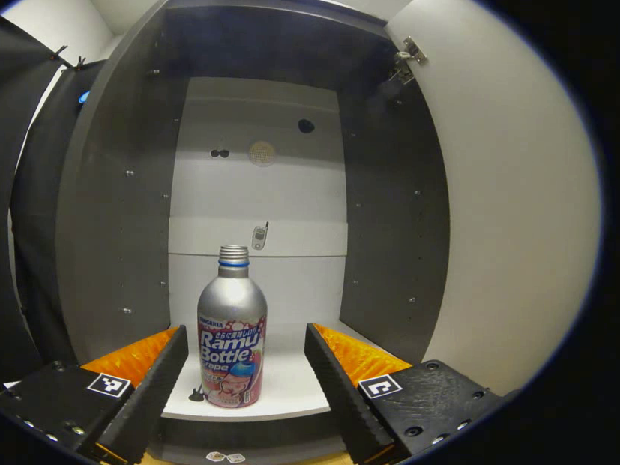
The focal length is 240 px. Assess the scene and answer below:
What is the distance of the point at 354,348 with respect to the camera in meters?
0.121

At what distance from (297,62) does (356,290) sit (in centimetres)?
50.8

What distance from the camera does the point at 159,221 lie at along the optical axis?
0.976 ft

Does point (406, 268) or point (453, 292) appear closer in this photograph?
point (453, 292)

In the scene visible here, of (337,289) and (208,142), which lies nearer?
(208,142)

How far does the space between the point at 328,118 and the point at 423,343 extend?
505 millimetres

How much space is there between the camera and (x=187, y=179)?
37.1 cm

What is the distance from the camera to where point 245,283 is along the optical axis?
16.9cm

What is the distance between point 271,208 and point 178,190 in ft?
0.560

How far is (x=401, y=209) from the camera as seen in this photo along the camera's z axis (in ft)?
1.062

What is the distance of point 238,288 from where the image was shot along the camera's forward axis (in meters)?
0.165

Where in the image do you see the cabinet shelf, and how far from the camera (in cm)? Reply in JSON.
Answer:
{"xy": [294, 388], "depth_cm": 22.2}

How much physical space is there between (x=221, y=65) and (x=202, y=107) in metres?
0.113

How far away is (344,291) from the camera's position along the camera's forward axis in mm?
471

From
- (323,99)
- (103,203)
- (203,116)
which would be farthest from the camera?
(323,99)

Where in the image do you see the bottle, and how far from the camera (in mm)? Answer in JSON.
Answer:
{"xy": [232, 334], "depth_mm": 156}

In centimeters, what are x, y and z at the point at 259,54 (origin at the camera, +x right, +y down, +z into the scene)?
(-6.8, -37.3, 32.2)

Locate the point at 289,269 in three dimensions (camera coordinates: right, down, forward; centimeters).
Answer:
(-3.6, 7.8, 43.6)

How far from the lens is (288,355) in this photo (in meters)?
0.312
